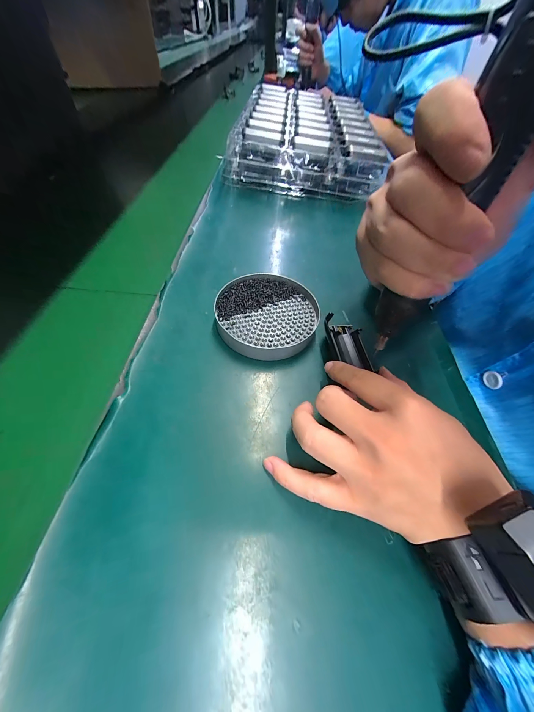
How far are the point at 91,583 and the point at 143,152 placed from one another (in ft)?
4.464

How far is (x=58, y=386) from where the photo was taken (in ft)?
0.802

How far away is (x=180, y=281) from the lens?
30.8cm

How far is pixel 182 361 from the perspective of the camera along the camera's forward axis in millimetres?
254

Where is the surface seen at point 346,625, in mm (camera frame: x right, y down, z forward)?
(49, 164, 152)

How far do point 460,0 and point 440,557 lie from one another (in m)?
1.050

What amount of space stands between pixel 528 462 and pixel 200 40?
9.366 feet

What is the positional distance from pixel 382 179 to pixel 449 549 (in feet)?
1.770

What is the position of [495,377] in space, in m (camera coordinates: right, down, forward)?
(0.246, 0.023, 0.267)

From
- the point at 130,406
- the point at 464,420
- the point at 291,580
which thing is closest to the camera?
the point at 291,580

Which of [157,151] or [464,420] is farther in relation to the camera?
[157,151]

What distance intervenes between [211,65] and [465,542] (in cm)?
193.2

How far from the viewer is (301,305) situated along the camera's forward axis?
29.4 centimetres

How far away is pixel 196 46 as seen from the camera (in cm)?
170.4

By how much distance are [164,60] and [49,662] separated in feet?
7.072

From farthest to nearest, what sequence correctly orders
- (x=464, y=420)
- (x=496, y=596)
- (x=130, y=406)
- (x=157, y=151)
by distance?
(x=157, y=151)
(x=464, y=420)
(x=130, y=406)
(x=496, y=596)

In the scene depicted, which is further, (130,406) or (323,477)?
(130,406)

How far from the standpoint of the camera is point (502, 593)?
4.96 inches

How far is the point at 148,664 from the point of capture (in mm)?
136

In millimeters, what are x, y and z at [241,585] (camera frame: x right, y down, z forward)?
(-16, 145, 157)

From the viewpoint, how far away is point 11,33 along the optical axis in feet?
1.911

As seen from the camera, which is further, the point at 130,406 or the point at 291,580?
the point at 130,406

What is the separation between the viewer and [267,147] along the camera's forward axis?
0.418 metres
